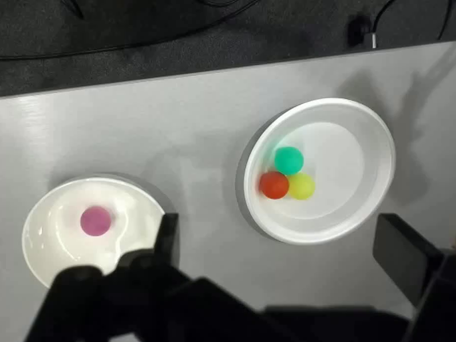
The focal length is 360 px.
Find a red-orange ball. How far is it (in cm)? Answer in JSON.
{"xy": [273, 182], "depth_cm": 49.1}
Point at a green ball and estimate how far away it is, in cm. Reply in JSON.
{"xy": [288, 156], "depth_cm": 49.6}
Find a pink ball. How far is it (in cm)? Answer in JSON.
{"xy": [95, 217], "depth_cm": 47.0}
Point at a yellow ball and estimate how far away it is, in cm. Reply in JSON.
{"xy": [301, 182], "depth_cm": 51.0}
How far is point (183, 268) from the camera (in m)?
0.57
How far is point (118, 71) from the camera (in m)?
1.12
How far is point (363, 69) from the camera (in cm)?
49.6
